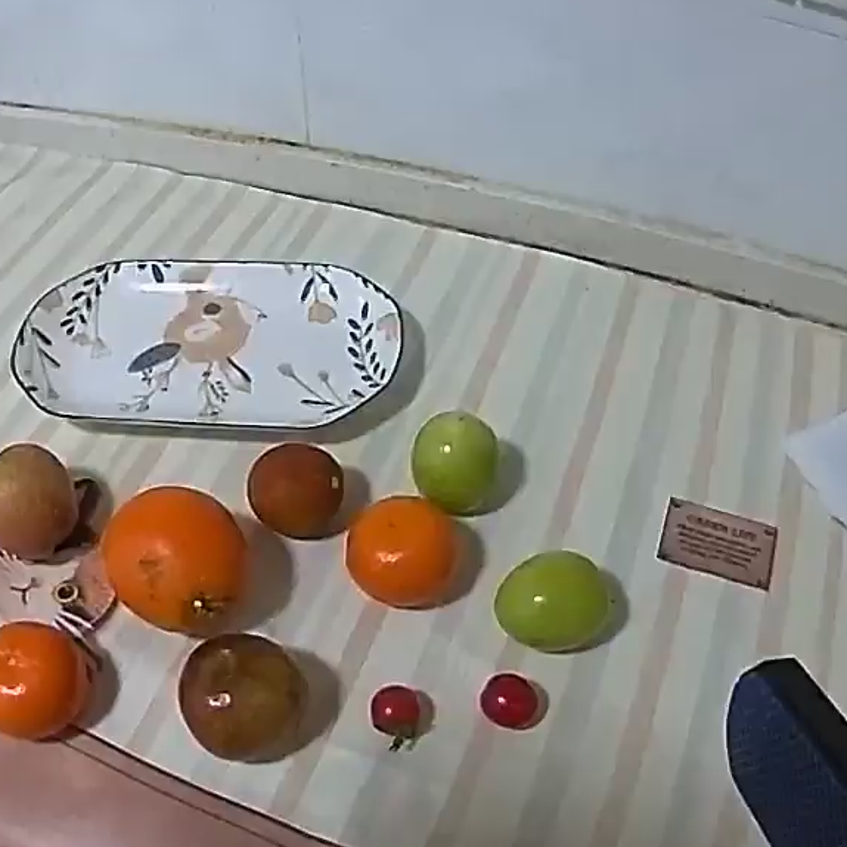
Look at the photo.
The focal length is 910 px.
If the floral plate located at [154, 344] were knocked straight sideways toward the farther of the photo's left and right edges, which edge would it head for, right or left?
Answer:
right
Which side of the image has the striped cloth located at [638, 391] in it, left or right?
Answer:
right
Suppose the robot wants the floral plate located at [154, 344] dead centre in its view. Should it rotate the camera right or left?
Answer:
left
